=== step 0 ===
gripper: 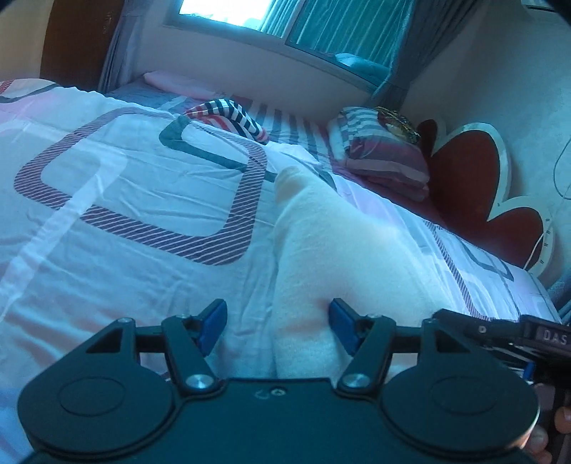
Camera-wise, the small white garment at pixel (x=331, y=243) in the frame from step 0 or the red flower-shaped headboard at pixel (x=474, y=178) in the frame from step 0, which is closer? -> The small white garment.
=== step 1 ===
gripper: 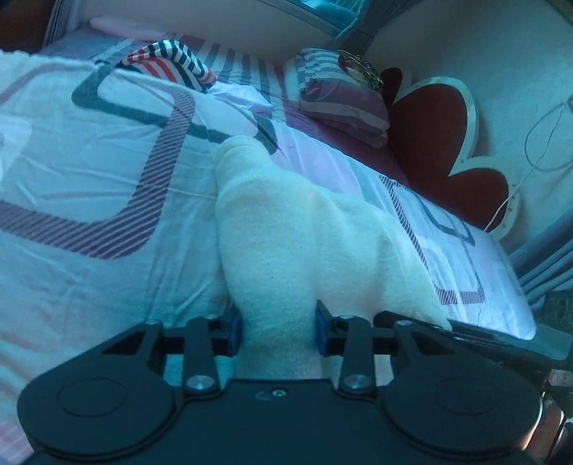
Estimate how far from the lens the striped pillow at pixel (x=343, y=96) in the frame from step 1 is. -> 1.050 metres.
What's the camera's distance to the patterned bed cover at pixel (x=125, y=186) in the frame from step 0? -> 0.212 metres.
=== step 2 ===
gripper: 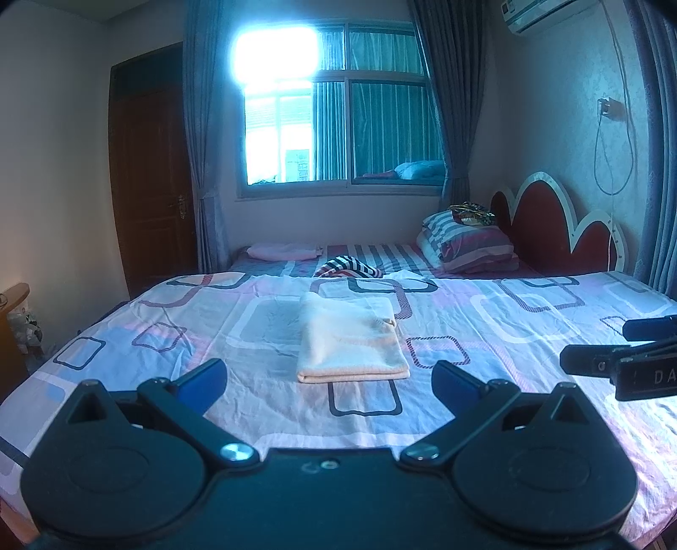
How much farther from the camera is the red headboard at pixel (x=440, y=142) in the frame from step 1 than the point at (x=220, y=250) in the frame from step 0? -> 0.847 metres.
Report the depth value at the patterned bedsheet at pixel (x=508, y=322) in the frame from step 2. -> 0.636 metres.
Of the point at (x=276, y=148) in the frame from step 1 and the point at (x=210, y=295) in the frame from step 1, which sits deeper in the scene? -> The point at (x=276, y=148) in the frame from step 1.
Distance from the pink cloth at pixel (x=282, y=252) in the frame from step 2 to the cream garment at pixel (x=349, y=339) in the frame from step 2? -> 1.616 metres.
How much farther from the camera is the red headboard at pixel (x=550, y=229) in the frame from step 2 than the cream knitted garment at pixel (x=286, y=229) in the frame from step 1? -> 1.306 metres.
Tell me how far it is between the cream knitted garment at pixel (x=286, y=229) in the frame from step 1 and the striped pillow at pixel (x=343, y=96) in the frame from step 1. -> 1.154 metres.
